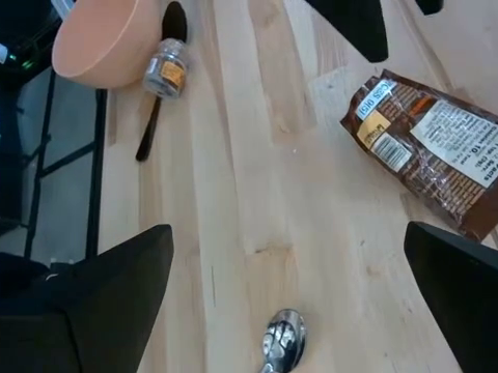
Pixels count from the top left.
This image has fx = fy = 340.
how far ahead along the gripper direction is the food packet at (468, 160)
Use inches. 4.7 in.
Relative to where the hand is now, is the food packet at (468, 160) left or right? Right.
